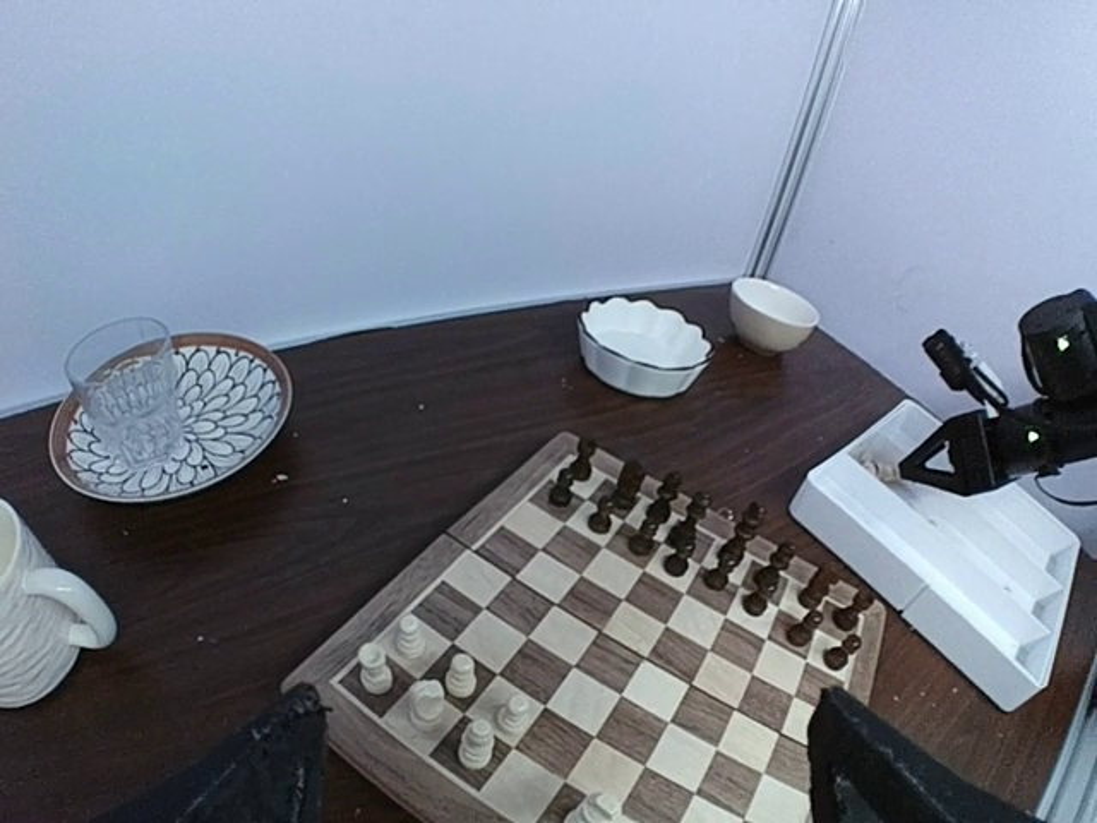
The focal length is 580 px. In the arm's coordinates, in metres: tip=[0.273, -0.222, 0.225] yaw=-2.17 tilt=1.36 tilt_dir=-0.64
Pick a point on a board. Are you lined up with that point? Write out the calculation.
Board: at (672, 698)
Spot straight below the gripper: below the image
Gap right in the image ≈ 0.094 m
Gap up in the image ≈ 0.103 m
Image right, in the arm's axes = (cos(yaw), sin(yaw)) = (cos(-2.17), sin(-2.17)) = (-0.564, -0.826)
Image up, in the arm's axes = (-sin(yaw), cos(yaw)) = (0.826, -0.564)
Move = gap right * image right + gap up * image up = 0.094 * (-0.564, -0.826) + 0.103 * (0.826, -0.564) = (0.032, -0.136) m
Target = tip + move = (0.273, -0.222) + (0.032, -0.136) = (0.305, -0.358) m
Distance to move = sqrt(0.032^2 + (-0.136)^2) = 0.140 m
Lined up (within 0.02 m)? 0.140 >= 0.02, so no
